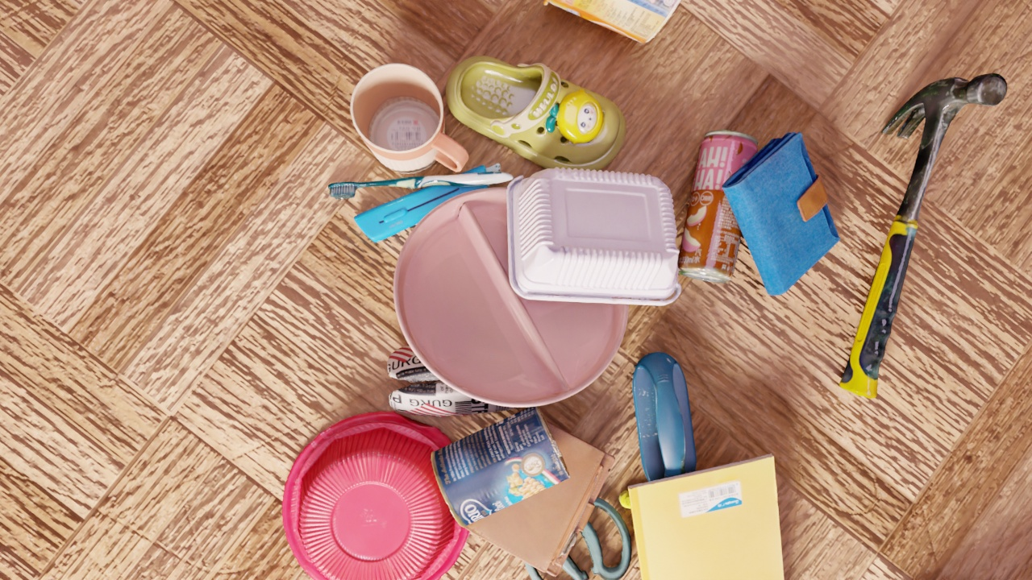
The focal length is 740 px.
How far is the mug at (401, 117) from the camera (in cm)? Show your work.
Edge pixels: (361, 78), (462, 169)
Physical span across the view: about 13.2 cm
Apparent span = sqrt((462 - 361)^2 + (169 - 78)^2) = 136 px
Distance from the camera = focal length * physical span / apparent span = 740 * 13.2 / 136 = 71.8 cm
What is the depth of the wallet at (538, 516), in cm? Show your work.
Edge pixels: (578, 438), (511, 554)
Physical span across the view: about 13.2 cm
Apparent span = sqrt((578 - 511)^2 + (554 - 438)^2) = 134 px
Distance from the camera = focal length * physical span / apparent span = 740 * 13.2 / 134 = 72.9 cm
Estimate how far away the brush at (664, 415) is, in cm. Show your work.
Edge pixels: (655, 352), (671, 476)
Physical span across the view: about 12.4 cm
Apparent span = sqrt((671 - 655)^2 + (476 - 352)^2) = 125 px
Distance from the camera = focal length * physical span / apparent span = 740 * 12.4 / 125 = 73.4 cm
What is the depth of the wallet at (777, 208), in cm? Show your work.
Edge pixels: (757, 152), (806, 272)
Physical span across the view: about 12.9 cm
Apparent span = sqrt((806 - 757)^2 + (272 - 152)^2) = 130 px
Distance from the camera = focal length * physical span / apparent span = 740 * 12.9 / 130 = 73.4 cm
